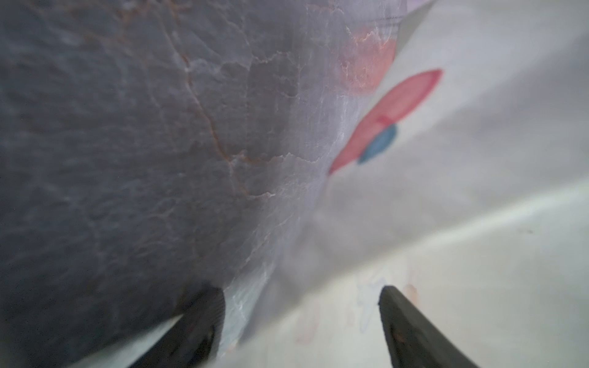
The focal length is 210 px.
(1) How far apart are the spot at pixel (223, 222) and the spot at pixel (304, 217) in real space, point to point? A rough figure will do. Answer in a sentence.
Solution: A straight line from the spot at pixel (223, 222) to the spot at pixel (304, 217) would be 9 cm long.
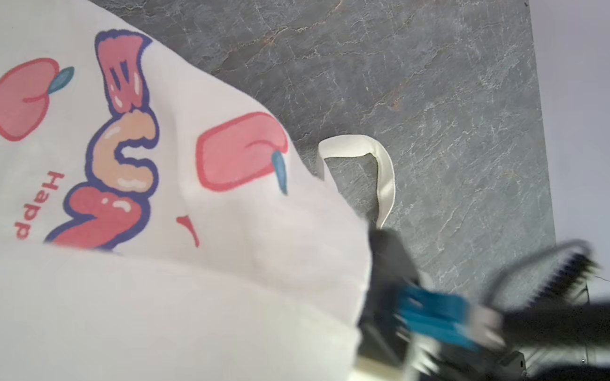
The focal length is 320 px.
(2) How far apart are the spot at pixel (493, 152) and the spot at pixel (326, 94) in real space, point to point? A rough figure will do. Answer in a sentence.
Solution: A straight line from the spot at pixel (493, 152) to the spot at pixel (326, 94) would be 31 cm long.
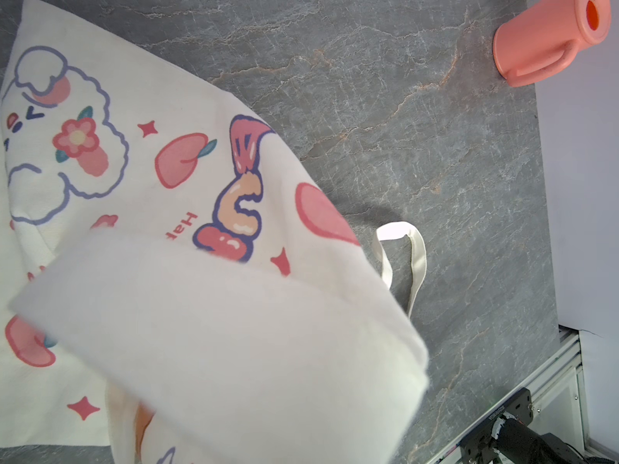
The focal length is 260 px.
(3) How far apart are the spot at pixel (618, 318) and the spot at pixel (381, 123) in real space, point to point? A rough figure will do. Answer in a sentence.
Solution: A straight line from the spot at pixel (618, 318) to the spot at pixel (381, 123) would be 64 cm long.
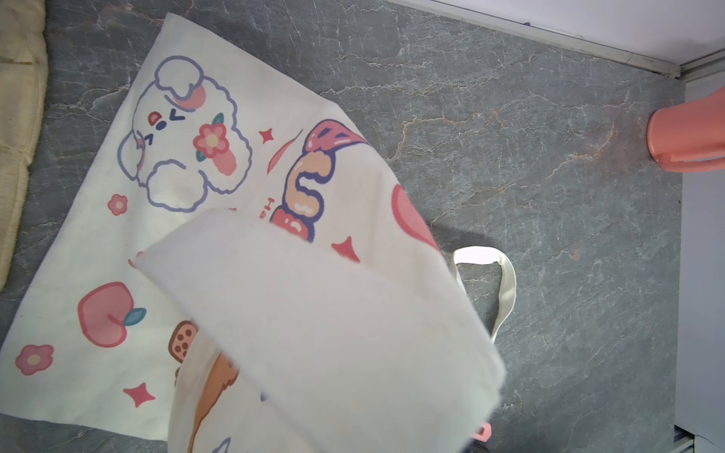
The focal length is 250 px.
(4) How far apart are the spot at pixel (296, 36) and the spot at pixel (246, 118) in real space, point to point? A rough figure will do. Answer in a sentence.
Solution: A straight line from the spot at pixel (296, 36) to the spot at pixel (246, 118) would be 10 cm long.
